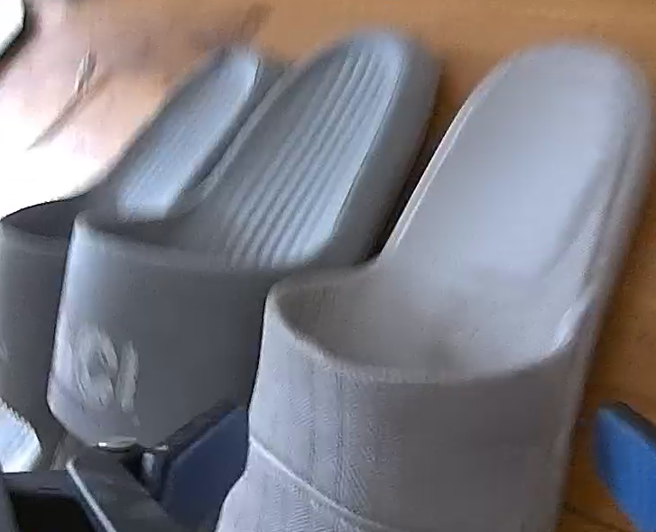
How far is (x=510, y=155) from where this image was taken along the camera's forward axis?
0.756 feet

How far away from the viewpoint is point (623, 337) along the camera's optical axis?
0.617 feet

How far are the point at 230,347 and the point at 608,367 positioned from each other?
0.414 feet

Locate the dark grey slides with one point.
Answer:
(267, 211)

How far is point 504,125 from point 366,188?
5.8 centimetres

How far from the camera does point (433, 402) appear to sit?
6.42 inches

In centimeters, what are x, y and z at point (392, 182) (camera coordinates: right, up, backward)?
(2.5, 3.3, -26.3)

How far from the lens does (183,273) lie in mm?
231

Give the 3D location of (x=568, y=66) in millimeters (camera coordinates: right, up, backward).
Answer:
(89, 77, -234)

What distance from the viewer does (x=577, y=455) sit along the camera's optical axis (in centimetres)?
18.3

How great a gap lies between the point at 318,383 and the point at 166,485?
7.0 centimetres

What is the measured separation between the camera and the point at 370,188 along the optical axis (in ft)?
0.85

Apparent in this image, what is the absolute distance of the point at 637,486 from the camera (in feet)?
0.34

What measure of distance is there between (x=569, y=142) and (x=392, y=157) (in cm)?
7.4

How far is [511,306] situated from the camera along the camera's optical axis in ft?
0.66
